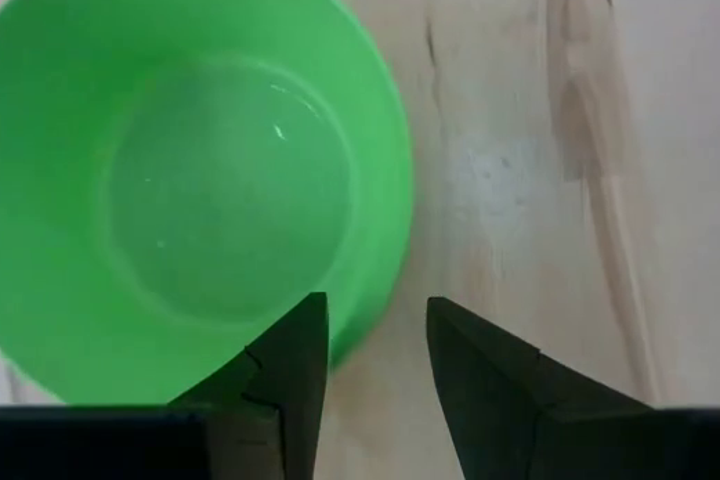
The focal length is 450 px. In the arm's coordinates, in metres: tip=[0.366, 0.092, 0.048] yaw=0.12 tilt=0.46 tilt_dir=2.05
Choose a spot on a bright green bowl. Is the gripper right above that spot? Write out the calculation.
Bright green bowl: pixel (174, 173)
Spot straight below the gripper: (388, 303)
Gap right in the picture ≈ -0.070 m
Gap up in the picture ≈ 0.044 m
Picture right, in the arm's axes = (cos(yaw), sin(yaw)) = (cos(0.12), sin(0.12)) = (0.993, 0.120)
Picture up, in the arm's axes = (-sin(yaw), cos(yaw)) = (-0.120, 0.993)
Move = gap right · picture right + gap up · picture up = -0.070 · (0.993, 0.120) + 0.044 · (-0.120, 0.993) = (-0.075, 0.035) m
Target = tip + move = (0.366, 0.092) + (-0.075, 0.035) = (0.291, 0.127) m
Length of the move = √((-0.075)² + 0.035²) = 0.083 m
Lined up (within 0.02 m)? 0.083 ≥ 0.02, so no
